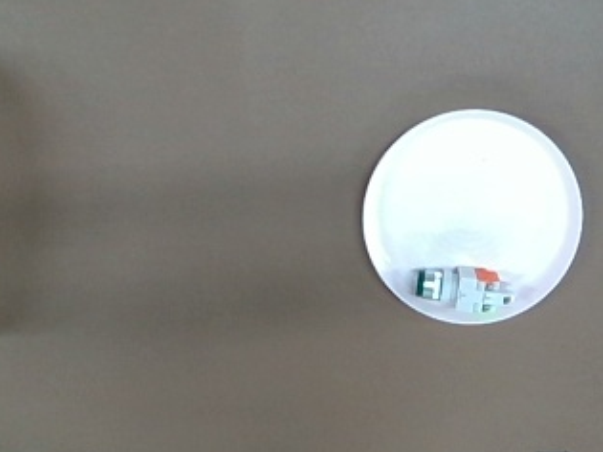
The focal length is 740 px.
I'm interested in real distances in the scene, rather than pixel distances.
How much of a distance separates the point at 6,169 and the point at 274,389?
30.9 cm

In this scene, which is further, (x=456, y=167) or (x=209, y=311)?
(x=209, y=311)

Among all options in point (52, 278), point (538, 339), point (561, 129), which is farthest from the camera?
point (52, 278)

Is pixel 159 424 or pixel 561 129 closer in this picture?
pixel 561 129

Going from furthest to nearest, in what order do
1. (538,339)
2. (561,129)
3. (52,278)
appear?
(52,278) → (538,339) → (561,129)

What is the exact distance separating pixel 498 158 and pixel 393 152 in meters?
0.089

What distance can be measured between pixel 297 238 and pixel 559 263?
8.94 inches

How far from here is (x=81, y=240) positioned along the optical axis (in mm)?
680

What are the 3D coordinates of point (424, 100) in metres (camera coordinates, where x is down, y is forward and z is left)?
(-0.106, 0.617, -0.104)

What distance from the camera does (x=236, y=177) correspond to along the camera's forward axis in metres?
0.650

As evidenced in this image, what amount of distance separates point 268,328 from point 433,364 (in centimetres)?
15.1

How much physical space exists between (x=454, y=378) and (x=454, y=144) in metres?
0.211

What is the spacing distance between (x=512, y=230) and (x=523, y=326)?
89 millimetres

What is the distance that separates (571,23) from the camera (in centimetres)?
58.8

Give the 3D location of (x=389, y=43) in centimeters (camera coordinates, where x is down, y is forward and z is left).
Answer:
(-15.3, 61.1, -7.4)

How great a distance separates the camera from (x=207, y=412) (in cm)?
69.9

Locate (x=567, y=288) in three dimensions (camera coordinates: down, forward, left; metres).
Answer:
(0.055, 0.633, -0.233)

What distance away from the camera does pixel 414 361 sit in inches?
26.15

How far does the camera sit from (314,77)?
62.4cm

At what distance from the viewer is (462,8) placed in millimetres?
597

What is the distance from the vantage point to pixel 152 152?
2.150 ft

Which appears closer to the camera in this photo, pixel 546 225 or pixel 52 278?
pixel 546 225

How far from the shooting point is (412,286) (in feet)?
2.091
